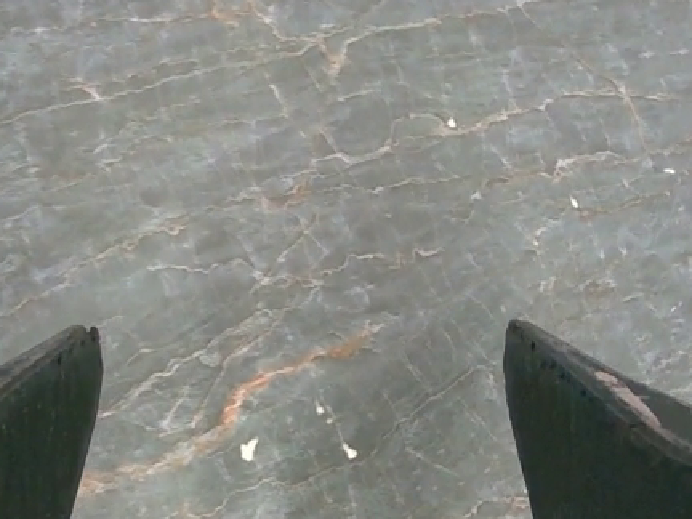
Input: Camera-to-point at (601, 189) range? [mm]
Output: 382 mm
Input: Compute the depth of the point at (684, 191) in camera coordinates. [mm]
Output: 386 mm
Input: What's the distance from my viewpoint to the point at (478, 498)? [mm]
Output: 327 mm
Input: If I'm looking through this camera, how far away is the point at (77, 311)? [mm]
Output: 338 mm
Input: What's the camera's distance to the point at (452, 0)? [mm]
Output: 414 mm
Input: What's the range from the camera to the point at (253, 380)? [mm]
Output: 335 mm
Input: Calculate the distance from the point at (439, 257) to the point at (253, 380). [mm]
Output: 114 mm
